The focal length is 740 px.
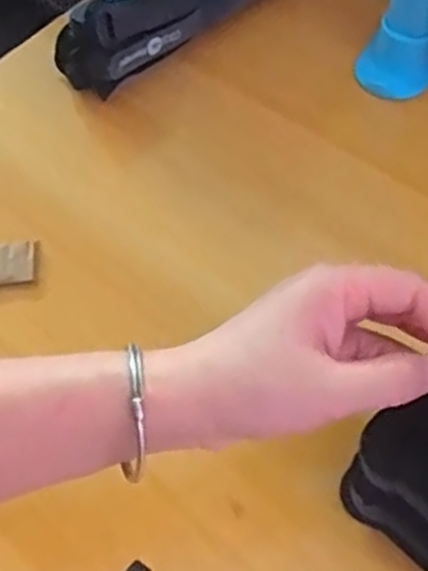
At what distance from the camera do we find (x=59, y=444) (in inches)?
11.47

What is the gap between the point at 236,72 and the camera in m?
0.540

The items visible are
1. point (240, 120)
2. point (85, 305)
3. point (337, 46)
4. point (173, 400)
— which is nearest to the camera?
point (173, 400)

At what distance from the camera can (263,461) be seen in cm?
38.6

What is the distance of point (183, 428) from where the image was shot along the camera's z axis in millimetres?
289

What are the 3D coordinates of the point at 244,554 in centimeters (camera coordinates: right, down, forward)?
(1.4, 12.7, 36.9)

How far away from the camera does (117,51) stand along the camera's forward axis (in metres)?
0.479

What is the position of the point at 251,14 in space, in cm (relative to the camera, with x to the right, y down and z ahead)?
(3.0, -21.6, 57.5)

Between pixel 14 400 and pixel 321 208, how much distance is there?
0.842ft

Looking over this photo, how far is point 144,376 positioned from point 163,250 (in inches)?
6.94

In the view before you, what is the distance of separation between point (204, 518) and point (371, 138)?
279mm

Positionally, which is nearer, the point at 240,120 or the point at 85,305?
the point at 85,305

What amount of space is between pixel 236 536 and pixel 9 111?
0.337m

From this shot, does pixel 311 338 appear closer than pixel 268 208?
Yes

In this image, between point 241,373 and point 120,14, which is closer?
point 241,373

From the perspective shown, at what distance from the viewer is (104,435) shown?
0.295 meters

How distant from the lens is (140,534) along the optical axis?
370mm

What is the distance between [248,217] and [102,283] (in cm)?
10.1

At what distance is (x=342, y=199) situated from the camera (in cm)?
47.8

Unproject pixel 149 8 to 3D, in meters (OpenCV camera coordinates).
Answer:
(-0.044, -0.189, 0.490)

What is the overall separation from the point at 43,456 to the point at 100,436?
0.075ft

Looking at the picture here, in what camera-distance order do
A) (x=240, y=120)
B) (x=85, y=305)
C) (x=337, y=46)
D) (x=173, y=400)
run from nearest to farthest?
1. (x=173, y=400)
2. (x=85, y=305)
3. (x=240, y=120)
4. (x=337, y=46)

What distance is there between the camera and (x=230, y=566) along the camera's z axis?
0.367 m
